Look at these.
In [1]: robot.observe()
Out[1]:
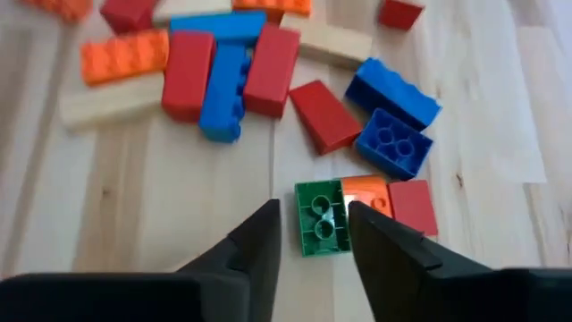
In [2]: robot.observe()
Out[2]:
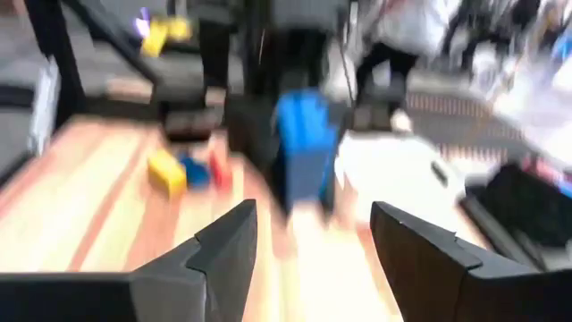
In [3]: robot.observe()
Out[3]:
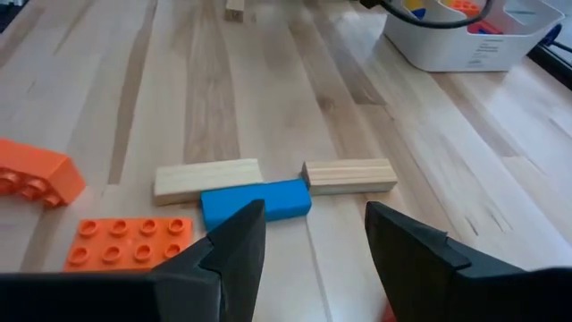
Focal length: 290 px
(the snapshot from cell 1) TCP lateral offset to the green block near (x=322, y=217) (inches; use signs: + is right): +0.4
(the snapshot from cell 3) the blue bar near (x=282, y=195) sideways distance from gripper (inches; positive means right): -0.6
